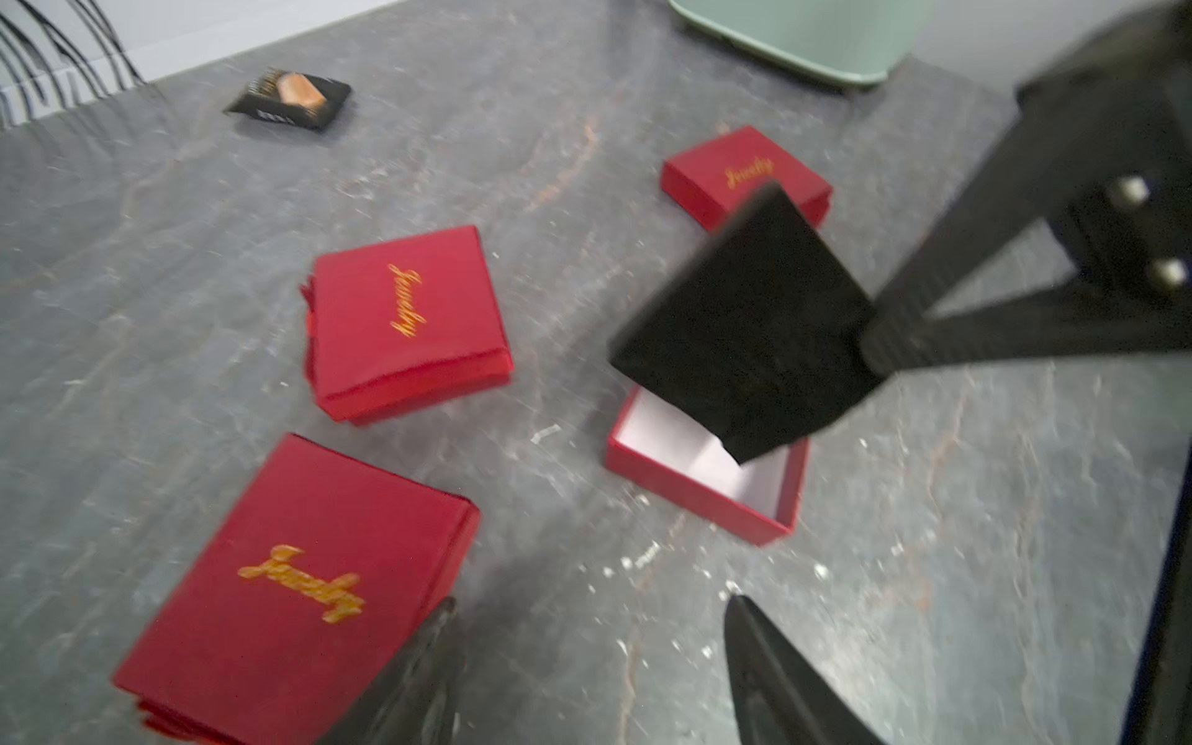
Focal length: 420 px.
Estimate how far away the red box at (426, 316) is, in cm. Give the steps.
Physical size: about 8.7 cm
Opposite edges: (308, 349), (495, 298)
Size in the image = sqrt((495 - 308)^2 + (349 - 298)^2) = 194 px
Distance = focal length * physical size / size in the image = 420 * 8.7 / 194 = 18.8 cm
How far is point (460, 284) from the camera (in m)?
0.212
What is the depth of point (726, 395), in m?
0.152
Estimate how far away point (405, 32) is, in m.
0.411
